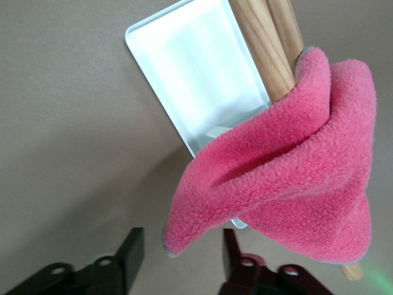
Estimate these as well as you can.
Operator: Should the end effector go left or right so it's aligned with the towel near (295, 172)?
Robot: Relative to the end effector, the towel near (295, 172) falls on the right.
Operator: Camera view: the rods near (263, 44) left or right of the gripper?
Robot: To grasp the rods near (263, 44), the jaws have to slide right.
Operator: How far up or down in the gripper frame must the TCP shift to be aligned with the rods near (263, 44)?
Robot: In the gripper's frame, the rods near (263, 44) sits relative to its pointing line, up or down, at 11.5 cm up.
